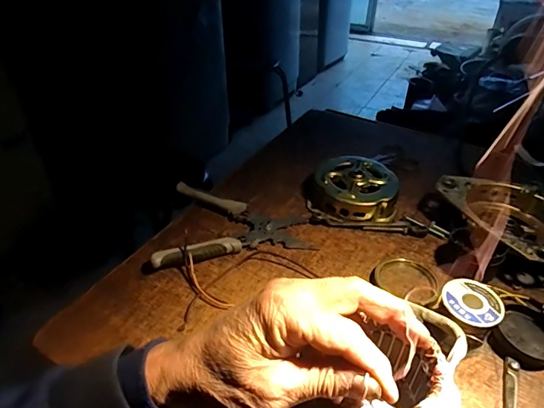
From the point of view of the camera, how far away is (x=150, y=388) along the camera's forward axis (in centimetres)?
24.8

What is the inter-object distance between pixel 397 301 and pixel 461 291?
0.527 ft

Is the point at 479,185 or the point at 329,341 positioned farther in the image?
the point at 479,185

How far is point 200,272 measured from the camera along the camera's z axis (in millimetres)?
462

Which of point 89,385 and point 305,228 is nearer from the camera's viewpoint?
point 89,385

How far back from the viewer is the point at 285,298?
24.1 centimetres

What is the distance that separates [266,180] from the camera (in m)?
0.602

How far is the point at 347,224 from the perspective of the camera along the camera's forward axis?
52.7cm

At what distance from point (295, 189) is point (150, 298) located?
24.9 cm

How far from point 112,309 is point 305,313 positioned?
25.6 centimetres

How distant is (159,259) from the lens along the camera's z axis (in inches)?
17.68

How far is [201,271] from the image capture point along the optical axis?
46.2cm

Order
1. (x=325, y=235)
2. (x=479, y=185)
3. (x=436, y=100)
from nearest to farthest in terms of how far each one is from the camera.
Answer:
(x=325, y=235) → (x=479, y=185) → (x=436, y=100)

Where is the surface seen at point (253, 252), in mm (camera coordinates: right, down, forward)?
(-21, 56, 485)

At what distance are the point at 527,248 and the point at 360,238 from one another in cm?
17.5

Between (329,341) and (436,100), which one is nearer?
(329,341)

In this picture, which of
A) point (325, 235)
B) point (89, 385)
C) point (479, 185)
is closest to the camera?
point (89, 385)

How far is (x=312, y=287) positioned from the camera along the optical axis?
26.9 centimetres

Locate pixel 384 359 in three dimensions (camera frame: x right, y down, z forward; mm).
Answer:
(64, 88, 240)

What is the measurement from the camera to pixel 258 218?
525mm

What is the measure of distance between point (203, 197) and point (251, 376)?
331 mm

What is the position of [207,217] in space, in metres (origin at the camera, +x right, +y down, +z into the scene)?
(-0.081, 0.017, 0.533)

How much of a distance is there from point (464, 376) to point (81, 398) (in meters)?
0.314
